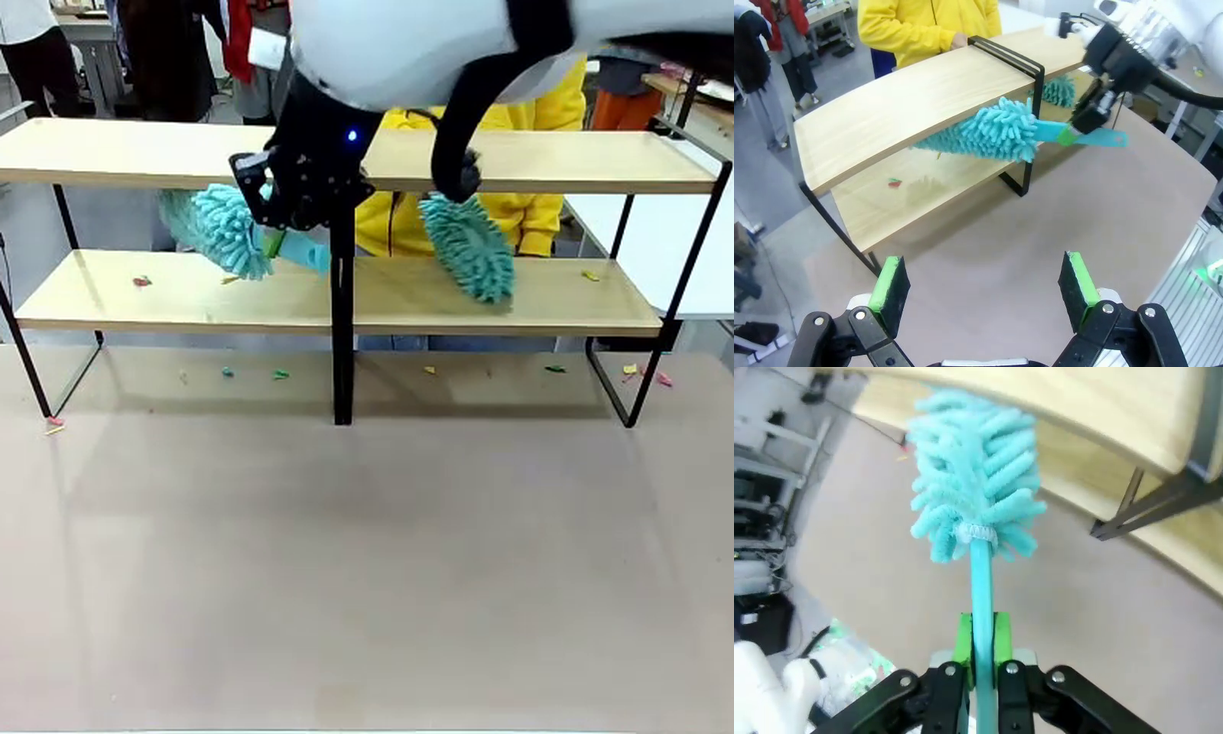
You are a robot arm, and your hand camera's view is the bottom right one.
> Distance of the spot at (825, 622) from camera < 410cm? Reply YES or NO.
YES
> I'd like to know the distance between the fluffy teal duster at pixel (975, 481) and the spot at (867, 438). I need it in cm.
55cm
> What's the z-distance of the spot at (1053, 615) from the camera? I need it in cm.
44cm
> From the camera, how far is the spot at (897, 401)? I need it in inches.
13in
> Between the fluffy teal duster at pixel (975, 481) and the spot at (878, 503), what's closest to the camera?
the fluffy teal duster at pixel (975, 481)
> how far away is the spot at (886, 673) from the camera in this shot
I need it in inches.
27in
